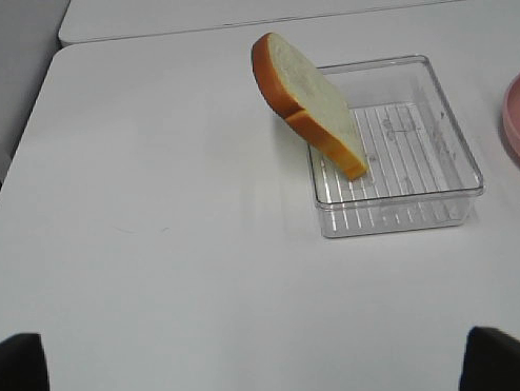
quick check: the bread slice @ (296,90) to the left of gripper? Format: JSON -> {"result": false}
Would the fingertips end up beyond the bread slice if the gripper moved forward exactly 10 centimeters? Format: JSON -> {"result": false}
Is the straight-line distance between the gripper's fingertips and the crust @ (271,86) at most 20 centimeters? Format: JSON -> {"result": false}
